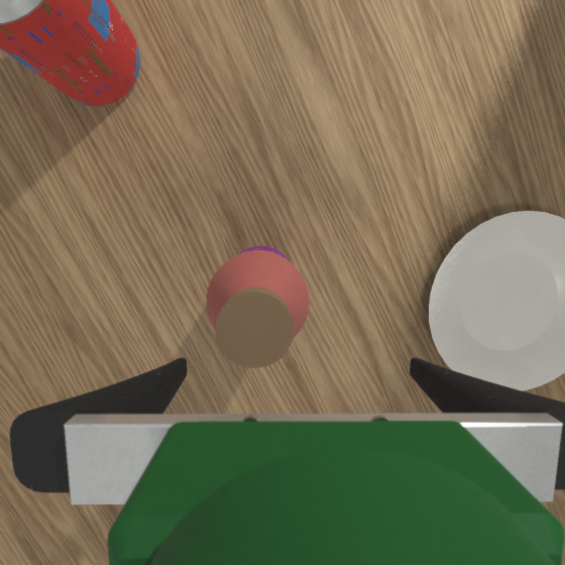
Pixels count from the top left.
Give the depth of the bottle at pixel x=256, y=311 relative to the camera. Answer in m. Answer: roughly 0.121 m
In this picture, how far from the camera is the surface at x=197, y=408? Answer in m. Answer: roughly 0.305 m
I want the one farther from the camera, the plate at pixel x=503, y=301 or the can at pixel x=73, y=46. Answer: the plate
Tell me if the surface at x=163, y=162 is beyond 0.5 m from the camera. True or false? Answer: false
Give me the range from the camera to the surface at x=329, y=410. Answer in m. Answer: roughly 0.312 m
